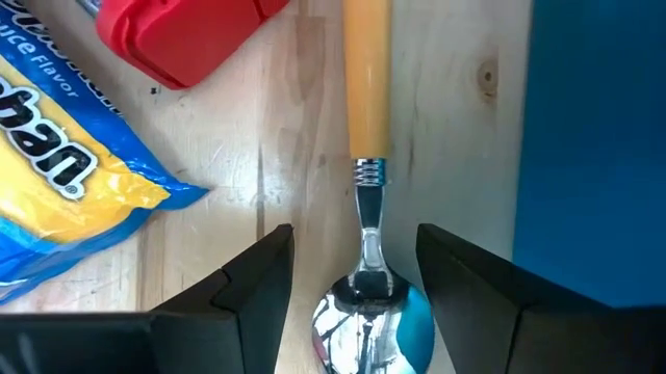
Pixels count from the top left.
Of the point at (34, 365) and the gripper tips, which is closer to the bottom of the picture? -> the point at (34, 365)
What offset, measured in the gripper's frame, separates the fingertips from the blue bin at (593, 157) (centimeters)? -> right 7.7, up 2.5, forward 1.3
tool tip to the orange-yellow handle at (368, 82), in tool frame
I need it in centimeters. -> right 0.0, up 4.9, forward 0.5
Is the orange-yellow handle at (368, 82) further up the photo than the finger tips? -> yes
